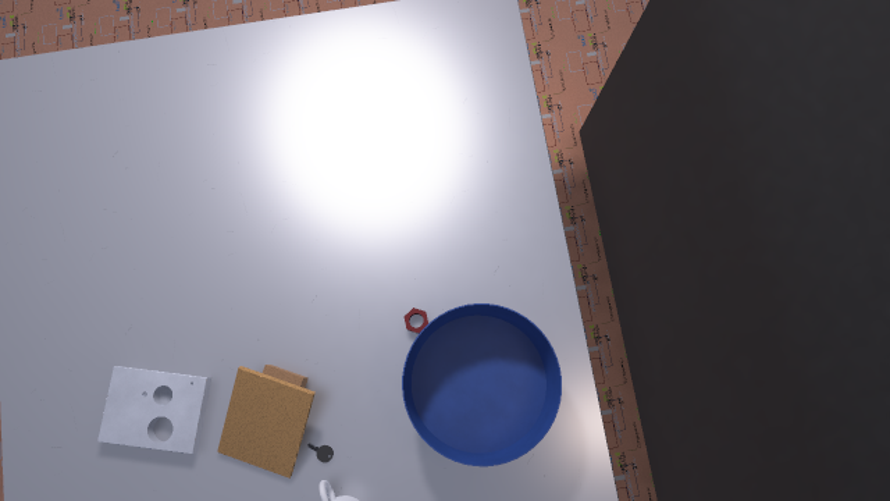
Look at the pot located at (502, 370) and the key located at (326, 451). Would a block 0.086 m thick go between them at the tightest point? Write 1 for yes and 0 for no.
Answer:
1
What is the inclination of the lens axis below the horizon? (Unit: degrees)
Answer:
79 deg
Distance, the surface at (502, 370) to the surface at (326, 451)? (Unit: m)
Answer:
0.323 m
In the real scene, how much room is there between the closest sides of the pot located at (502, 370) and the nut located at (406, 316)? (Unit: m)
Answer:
0.012 m
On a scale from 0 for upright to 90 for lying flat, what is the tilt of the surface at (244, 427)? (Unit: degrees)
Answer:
65 deg
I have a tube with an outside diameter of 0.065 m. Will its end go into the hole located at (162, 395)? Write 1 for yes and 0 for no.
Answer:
0
